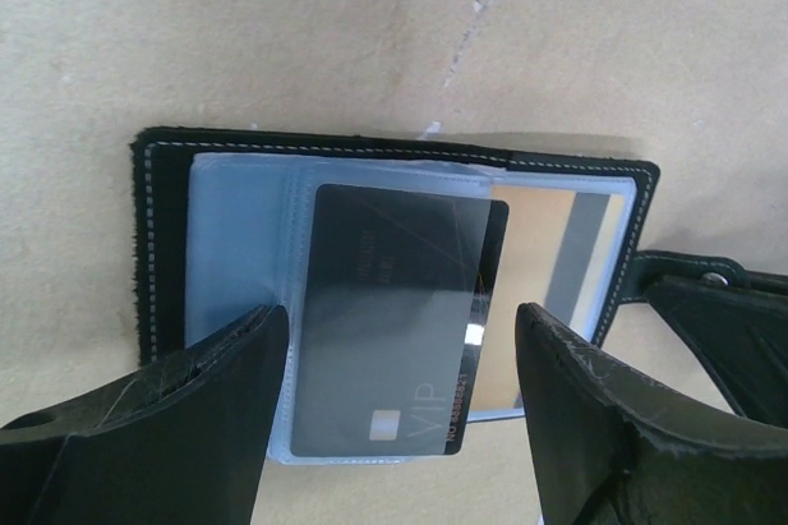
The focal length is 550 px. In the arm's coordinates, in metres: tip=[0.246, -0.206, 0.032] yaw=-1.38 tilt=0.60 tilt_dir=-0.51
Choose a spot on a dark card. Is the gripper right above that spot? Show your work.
Dark card: at (402, 243)
Where the gripper would land: (389, 303)
Gap right in the picture ~ 0.004 m
Gap up in the picture ~ 0.017 m
Picture right, in the arm's axes = (cos(yaw), sin(yaw)) = (cos(-1.38), sin(-1.38)) = (0.190, -0.982)
Picture up, in the arm's axes = (-sin(yaw), cos(yaw)) = (0.982, 0.190)
Move = gap right * picture right + gap up * picture up = 0.004 * (0.190, -0.982) + 0.017 * (0.982, 0.190) = (0.017, -0.001) m
Target = tip + move = (0.246, -0.206) + (0.017, -0.001) = (0.263, -0.207) m
Length of the move = sqrt(0.017**2 + (-0.001)**2) = 0.017 m
Lined up (within 0.02 m)? 0.017 < 0.02, so yes
